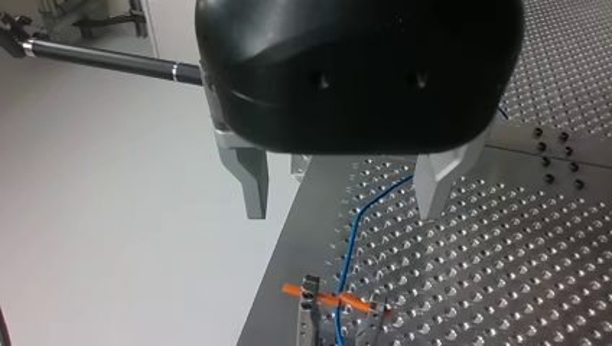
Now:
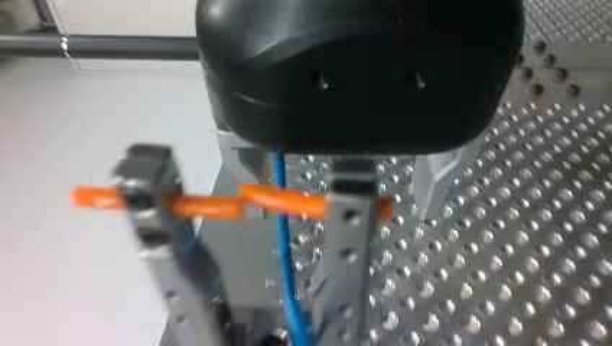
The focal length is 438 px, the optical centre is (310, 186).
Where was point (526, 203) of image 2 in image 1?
[513, 275]
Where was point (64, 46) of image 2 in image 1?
[173, 72]
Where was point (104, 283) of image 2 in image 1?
[156, 257]
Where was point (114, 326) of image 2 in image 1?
[160, 297]
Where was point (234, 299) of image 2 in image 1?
[293, 307]
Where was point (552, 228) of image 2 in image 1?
[527, 297]
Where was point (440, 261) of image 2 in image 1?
[439, 307]
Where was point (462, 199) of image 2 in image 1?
[466, 263]
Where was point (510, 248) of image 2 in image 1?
[491, 307]
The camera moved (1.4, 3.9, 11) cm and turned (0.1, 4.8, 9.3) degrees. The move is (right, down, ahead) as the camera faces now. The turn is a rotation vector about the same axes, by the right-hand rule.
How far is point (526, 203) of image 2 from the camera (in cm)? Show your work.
Match in image 1: (513, 275)
Lens distortion: small
Without the rotation = (513, 275) rotated by (-0.1, -4.8, -9.3) degrees = (481, 243)
Shift in x = 481 - 526 = -45 px
Pixels from centre = 481 - 310 = 171 px
Depth = (focal length * move right - pixels from centre * move ahead) / shift = (438 * 1.4 - 171 * 11) / (-45) = (613.2 - 1881) / (-45) = -1267.8 / (-45) = 28.2 cm
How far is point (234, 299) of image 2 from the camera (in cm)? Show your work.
Match in image 1: (293, 307)
Lens distortion: small
Without the rotation = (293, 307) rotated by (-0.1, -4.8, -9.3) degrees = (276, 313)
Shift in x = 276 - 234 = 42 px
Pixels from centre = 276 - 310 = -34 px
Depth = (focal length * move right - pixels from centre * move ahead) / shift = (438 * 1.4 - (-34) * 11) / 42 = (613.2 - (-374)) / 42 = 987.2 / 42 = 23.5 cm
